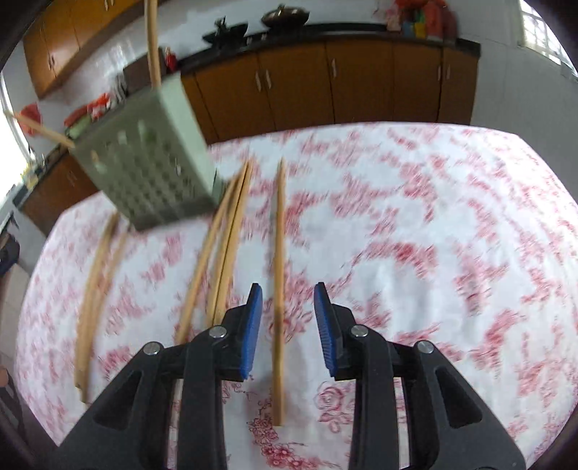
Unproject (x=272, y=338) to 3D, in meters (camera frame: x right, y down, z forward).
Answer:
(-0.010, 0.067, 0.134)

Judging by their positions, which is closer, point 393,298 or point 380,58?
point 393,298

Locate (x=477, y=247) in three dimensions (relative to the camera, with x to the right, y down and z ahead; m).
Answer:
(0.163, 0.010, 0.139)

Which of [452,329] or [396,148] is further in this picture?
[396,148]

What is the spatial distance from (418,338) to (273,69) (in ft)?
4.177

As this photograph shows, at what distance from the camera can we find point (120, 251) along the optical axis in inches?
8.45

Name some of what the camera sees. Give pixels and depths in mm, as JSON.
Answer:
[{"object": "floral tablecloth", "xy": [415, 224], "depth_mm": 168}, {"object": "pale green perforated utensil holder", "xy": [151, 159], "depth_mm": 161}]

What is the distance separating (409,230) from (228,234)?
156mm

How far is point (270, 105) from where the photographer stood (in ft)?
3.651

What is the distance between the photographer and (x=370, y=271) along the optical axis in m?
0.151

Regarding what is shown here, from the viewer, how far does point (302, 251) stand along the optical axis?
0.173 meters

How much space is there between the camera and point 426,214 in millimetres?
172

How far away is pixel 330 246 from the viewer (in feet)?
0.560

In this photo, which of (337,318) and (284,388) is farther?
(284,388)

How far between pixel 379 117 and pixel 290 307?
1.421m

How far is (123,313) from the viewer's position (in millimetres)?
161

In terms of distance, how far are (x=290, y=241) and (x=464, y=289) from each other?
146 millimetres

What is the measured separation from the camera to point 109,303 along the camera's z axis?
0.170m
